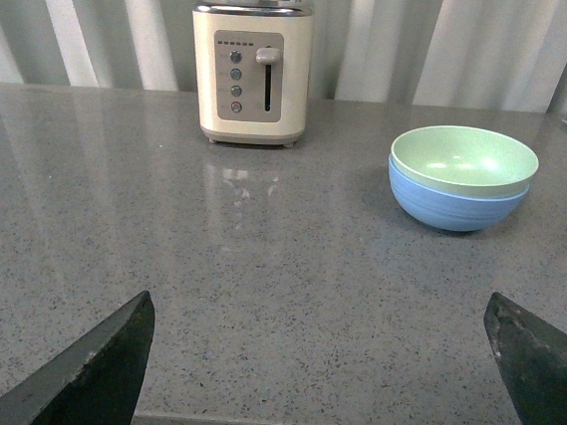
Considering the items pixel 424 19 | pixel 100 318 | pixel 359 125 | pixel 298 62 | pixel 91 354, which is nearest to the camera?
pixel 91 354

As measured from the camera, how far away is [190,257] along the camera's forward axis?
0.352 meters

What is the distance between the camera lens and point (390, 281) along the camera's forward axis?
334 millimetres

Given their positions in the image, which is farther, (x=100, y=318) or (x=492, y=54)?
(x=492, y=54)

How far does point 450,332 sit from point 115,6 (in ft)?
2.657

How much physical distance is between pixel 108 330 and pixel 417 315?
266 mm

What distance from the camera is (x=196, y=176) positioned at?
48.9cm

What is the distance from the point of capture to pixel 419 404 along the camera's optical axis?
237 mm

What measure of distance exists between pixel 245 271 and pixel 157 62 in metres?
0.610

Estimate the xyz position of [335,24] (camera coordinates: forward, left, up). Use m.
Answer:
(0.756, -0.098, 0.355)

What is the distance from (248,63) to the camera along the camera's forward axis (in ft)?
1.631

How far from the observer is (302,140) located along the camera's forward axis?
1.985 feet

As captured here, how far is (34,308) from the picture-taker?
0.291 metres

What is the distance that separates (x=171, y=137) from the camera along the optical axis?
23.58 inches

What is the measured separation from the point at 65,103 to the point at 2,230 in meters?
0.440

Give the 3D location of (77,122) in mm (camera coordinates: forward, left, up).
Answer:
(641, 335, 145)

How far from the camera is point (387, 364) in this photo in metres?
0.261

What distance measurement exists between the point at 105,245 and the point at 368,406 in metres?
0.263

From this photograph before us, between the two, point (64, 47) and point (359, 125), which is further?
point (64, 47)

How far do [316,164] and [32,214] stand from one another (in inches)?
13.15

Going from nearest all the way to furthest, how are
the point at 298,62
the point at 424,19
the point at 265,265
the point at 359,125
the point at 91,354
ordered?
the point at 91,354 < the point at 265,265 < the point at 298,62 < the point at 359,125 < the point at 424,19

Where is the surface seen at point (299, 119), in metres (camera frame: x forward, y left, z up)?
(0.549, -0.022, 0.127)

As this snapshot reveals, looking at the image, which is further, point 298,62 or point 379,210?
point 298,62
